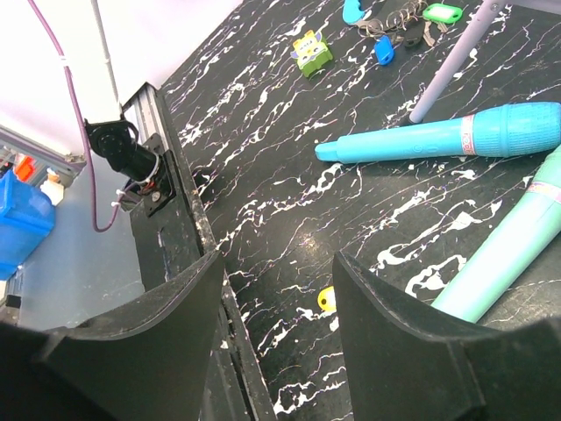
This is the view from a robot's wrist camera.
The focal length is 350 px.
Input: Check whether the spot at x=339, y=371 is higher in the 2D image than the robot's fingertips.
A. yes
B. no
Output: B.
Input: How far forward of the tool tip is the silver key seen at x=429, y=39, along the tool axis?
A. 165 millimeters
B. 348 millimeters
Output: B.
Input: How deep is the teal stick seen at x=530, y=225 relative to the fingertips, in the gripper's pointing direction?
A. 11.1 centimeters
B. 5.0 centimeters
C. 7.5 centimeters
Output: C.
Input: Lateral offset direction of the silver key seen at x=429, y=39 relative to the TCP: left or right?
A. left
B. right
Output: B.
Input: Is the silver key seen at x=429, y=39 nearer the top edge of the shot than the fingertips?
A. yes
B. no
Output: A.
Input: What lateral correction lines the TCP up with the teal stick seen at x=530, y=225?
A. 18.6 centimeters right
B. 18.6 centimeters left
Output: A.
